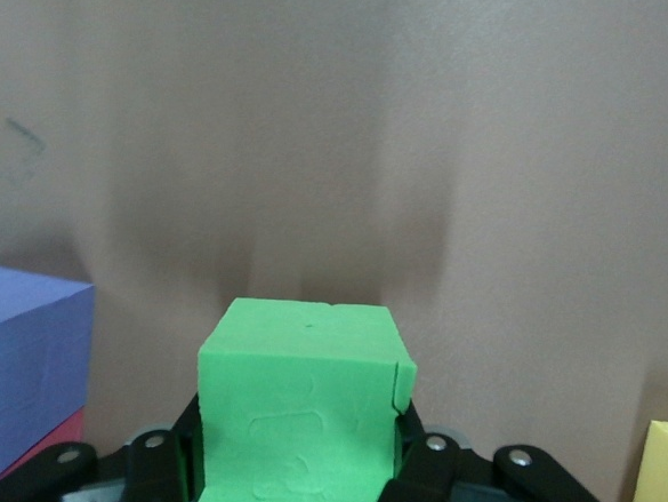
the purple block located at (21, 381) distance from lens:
16.1 cm
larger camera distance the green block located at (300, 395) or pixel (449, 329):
Pixel (449, 329)
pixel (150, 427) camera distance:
20.7 cm
